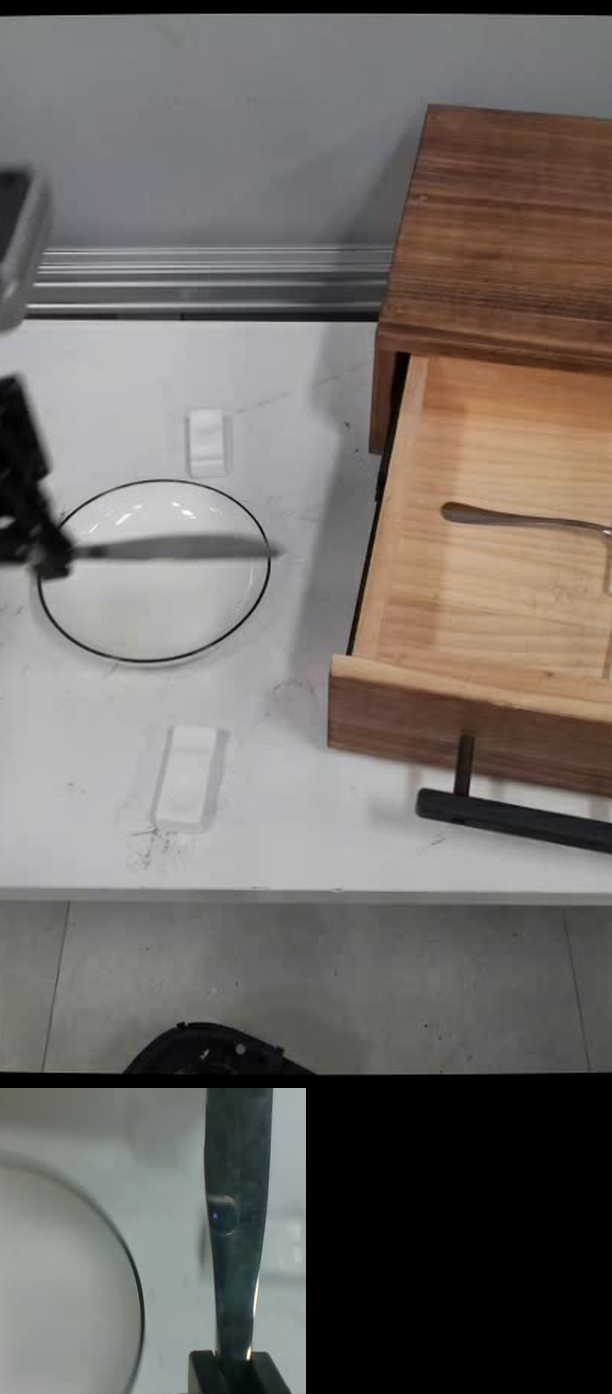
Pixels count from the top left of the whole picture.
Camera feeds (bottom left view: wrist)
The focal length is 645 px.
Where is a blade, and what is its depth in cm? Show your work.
Pixel: (237, 1175)
Edge pixels: (206, 1185), (267, 1187)
Size in the image = sqrt((267 - 206)^2 + (1187 - 1185)^2) = 61 px
True size ≈ 1.6 cm
Depth = focal length * true size / size in the image = 645 * 1.6 / 61 = 16.9 cm
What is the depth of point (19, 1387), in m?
0.38
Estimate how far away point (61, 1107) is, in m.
0.39
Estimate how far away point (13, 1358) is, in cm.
37.9
